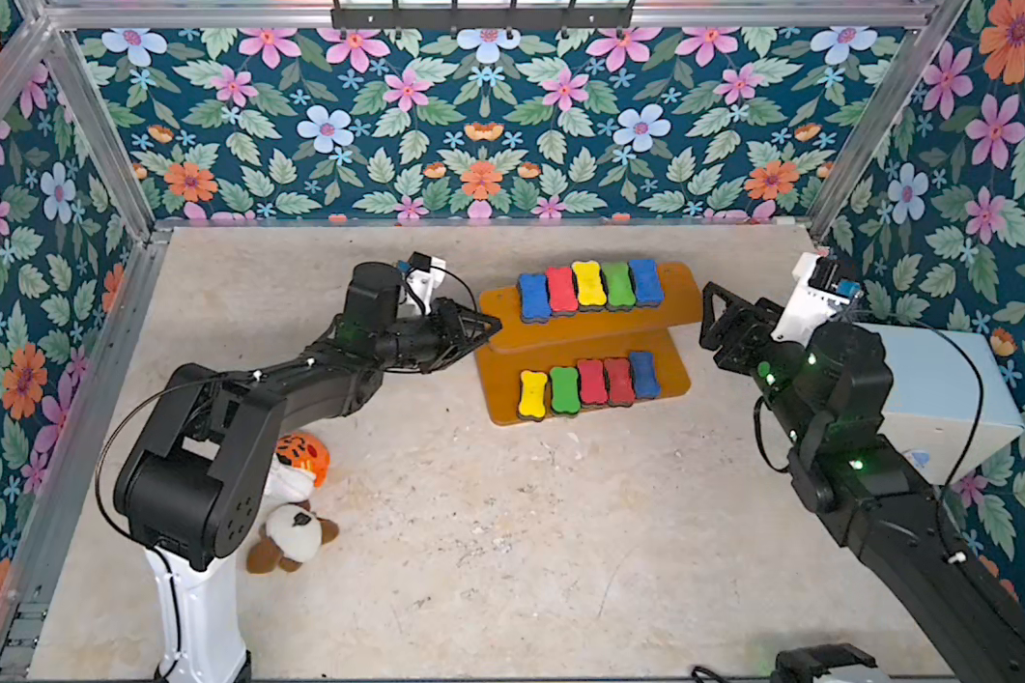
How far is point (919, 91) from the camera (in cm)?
102.1
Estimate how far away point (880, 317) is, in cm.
110.5
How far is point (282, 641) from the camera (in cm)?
81.9
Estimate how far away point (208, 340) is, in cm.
108.6
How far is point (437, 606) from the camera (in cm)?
83.8
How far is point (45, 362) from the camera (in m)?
1.00
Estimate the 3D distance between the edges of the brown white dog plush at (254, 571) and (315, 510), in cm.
9.9
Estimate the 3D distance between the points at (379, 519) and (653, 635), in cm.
35.2
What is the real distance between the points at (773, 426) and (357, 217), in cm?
74.1
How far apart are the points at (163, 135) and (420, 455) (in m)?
0.65
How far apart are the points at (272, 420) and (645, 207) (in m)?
0.90
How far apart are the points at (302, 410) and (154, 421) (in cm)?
13.5
